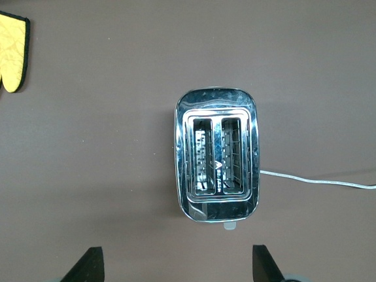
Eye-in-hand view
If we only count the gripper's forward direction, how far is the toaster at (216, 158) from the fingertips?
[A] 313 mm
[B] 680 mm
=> A
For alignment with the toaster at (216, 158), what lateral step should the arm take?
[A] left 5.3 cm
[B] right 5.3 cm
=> B
